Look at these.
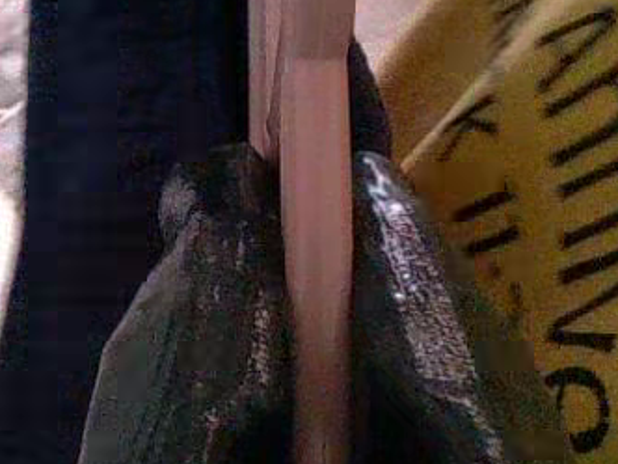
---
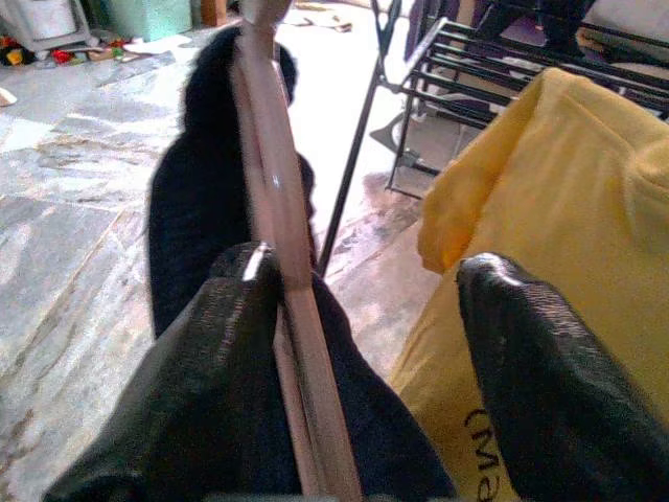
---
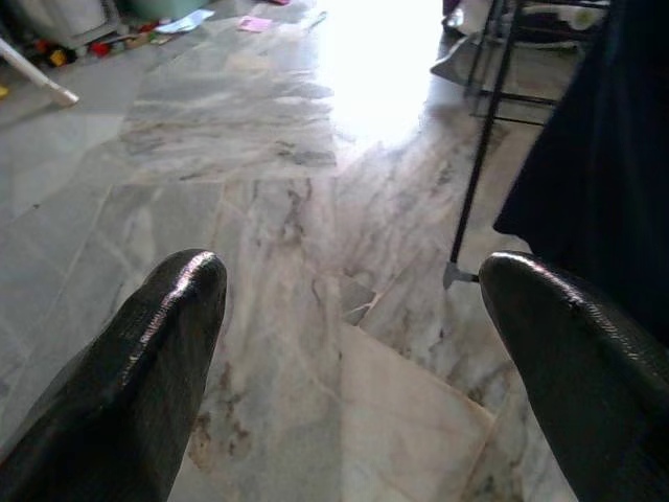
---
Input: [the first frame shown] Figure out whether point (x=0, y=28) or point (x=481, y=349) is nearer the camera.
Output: point (x=481, y=349)
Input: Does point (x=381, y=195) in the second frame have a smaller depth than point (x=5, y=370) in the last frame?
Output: no
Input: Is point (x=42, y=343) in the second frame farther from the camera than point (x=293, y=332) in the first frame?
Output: yes
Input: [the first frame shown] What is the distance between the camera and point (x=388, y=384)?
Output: roughly 6.3 centimetres
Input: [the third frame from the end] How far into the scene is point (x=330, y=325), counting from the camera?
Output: roughly 6.9 centimetres
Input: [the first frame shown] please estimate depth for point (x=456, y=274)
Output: roughly 6.8 centimetres
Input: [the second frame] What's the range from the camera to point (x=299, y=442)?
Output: roughly 11.2 centimetres
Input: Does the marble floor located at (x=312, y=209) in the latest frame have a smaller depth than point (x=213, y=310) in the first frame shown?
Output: no
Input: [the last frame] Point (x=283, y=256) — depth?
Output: roughly 97.9 centimetres
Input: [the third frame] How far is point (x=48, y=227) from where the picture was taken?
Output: roughly 102.3 centimetres
